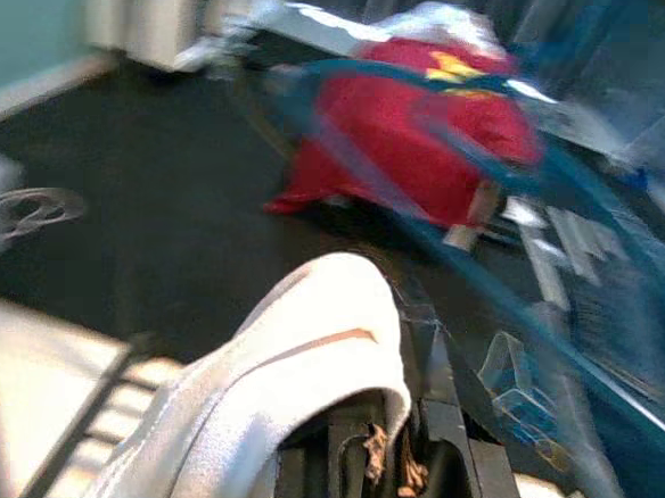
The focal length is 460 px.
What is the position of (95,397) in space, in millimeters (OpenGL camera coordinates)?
(-420, -262, -807)

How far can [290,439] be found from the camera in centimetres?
6.7

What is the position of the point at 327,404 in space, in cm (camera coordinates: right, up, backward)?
(-0.1, -2.3, -6.8)

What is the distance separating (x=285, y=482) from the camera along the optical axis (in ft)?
0.220

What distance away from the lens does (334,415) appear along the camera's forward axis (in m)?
0.067

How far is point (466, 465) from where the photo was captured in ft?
0.215

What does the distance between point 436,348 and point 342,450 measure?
24 millimetres

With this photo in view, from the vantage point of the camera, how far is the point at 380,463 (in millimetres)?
67

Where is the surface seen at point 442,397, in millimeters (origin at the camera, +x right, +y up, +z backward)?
(17, -23, -72)

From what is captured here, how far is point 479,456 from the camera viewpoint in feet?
0.224

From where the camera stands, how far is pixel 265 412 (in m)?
0.073

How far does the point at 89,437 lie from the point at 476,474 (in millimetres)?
892

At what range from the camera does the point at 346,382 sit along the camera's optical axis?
0.069 m

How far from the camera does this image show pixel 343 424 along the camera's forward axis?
68 millimetres

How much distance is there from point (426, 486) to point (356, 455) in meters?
0.011

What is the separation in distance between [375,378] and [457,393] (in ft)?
0.047

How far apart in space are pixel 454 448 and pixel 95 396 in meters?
0.893
